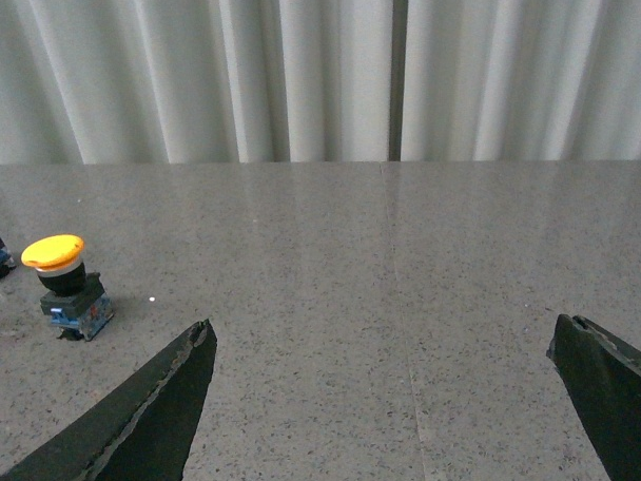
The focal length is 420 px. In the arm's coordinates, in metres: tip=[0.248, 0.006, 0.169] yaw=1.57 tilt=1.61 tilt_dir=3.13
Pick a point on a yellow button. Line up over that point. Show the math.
Yellow button: at (61, 286)
Going straight down, the gripper lands: below the picture
Gap right in the picture ≈ -0.212 m
Gap up in the picture ≈ 0.173 m
Picture right, in the arm's axes = (cos(yaw), sin(yaw)) = (cos(1.57), sin(1.57)) = (0.001, 1.000)
Picture up, in the arm's axes = (-sin(yaw), cos(yaw)) = (-1.000, 0.001)
Move = gap right * picture right + gap up * picture up = -0.212 * (0.001, 1.000) + 0.173 * (-1.000, 0.001) = (-0.173, -0.212) m
Goal = tip + move = (0.248, 0.006) + (-0.173, -0.212) = (0.075, -0.206) m
Length of the move = sqrt((-0.173)^2 + (-0.212)^2) = 0.274 m
Already lined up (within 0.02 m)? 0.274 >= 0.02, so no
